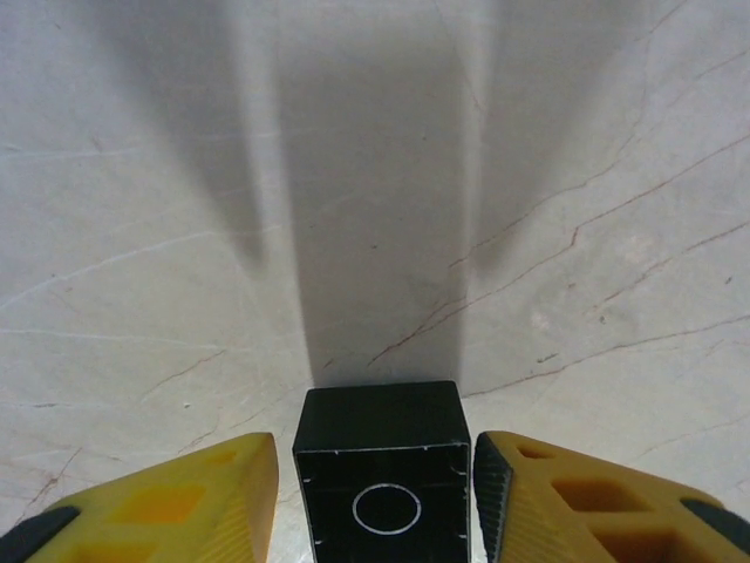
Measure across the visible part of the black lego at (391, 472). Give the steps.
Physical span ≈ 3.2 cm
Edge pixels: (297, 472), (469, 472)
Apparent span = 469 - 297 = 172 px
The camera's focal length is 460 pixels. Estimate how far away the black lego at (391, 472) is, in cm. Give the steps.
Distance = focal length · physical span / apparent span = 460 · 3.2 / 172 = 8.6 cm
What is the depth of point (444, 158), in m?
0.085
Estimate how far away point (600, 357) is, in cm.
10.0
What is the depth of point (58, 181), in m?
0.088
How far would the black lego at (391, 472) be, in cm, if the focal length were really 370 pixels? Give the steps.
Distance = focal length · physical span / apparent span = 370 · 3.2 / 172 = 6.9 cm
